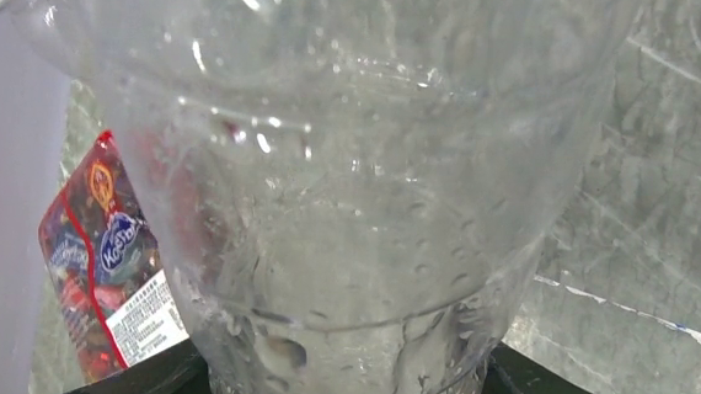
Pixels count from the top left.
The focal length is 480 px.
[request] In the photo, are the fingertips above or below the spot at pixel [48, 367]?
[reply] The fingertips appear above the spot at pixel [48, 367] in the photo.
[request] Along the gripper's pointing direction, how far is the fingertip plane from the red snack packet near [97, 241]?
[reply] About 0.176 meters, forward only.
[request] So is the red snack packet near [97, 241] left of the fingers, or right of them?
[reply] Hmm, left.
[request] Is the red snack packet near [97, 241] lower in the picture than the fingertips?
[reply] No.
